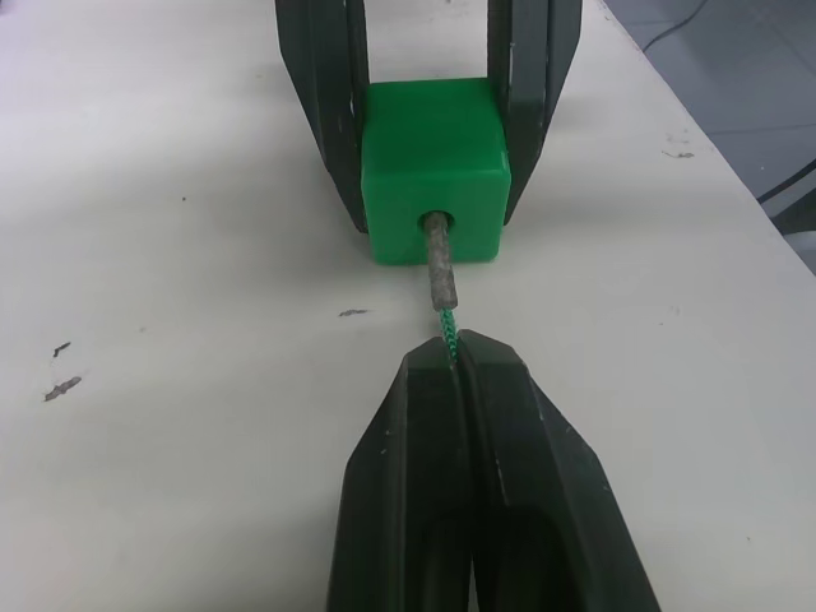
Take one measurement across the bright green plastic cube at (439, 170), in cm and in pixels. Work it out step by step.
True size ≈ 2.8 cm
Edge pixels: (363, 174), (509, 168)
Size in pixels = √((509 − 363)² + (174 − 168)²) = 146 px
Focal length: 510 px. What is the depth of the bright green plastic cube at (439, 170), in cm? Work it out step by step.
Distance = focal length × true size ÷ size in pixels = 510 × 2.8 ÷ 146 = 9.8 cm
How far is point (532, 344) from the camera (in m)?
0.105
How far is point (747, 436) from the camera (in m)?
0.094
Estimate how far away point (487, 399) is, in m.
0.070
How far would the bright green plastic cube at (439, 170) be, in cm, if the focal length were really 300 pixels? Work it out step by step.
Distance = focal length × true size ÷ size in pixels = 300 × 2.8 ÷ 146 = 5.8 cm
